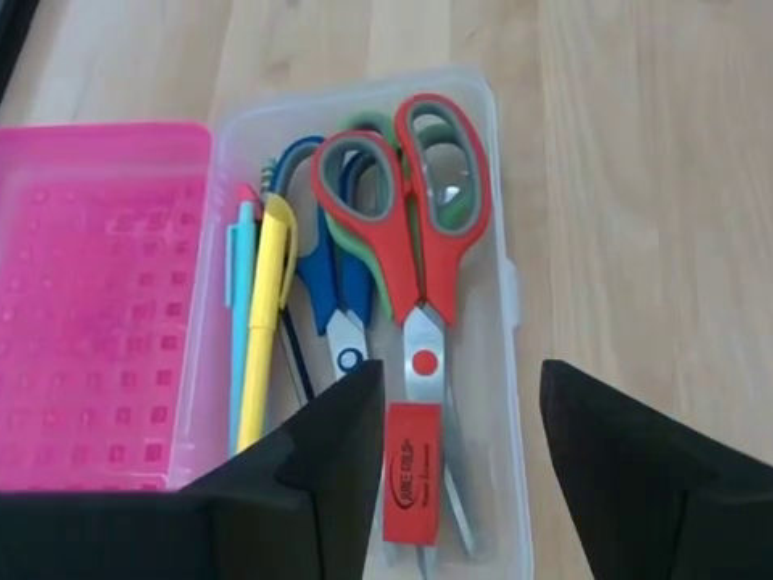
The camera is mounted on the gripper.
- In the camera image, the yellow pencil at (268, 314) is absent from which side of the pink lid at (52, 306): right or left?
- Left
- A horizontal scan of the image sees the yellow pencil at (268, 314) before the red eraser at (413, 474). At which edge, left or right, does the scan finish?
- Right
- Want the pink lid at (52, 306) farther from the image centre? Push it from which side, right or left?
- Right
